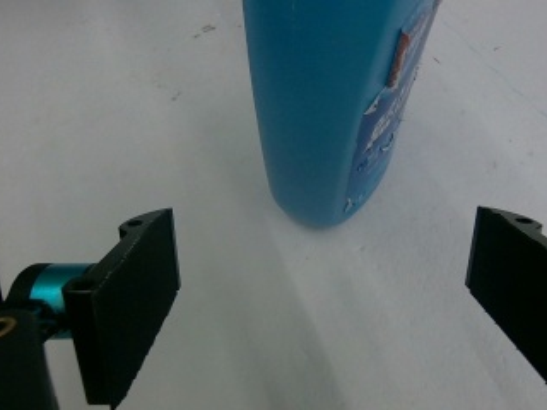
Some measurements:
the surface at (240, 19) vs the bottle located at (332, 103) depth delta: 15.3 centimeters.
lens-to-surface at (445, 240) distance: 18.2 centimeters.
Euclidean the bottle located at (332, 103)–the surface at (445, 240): 11.4 centimeters.
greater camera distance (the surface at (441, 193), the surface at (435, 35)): The surface at (435, 35).
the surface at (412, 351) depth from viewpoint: 16.2 centimeters.
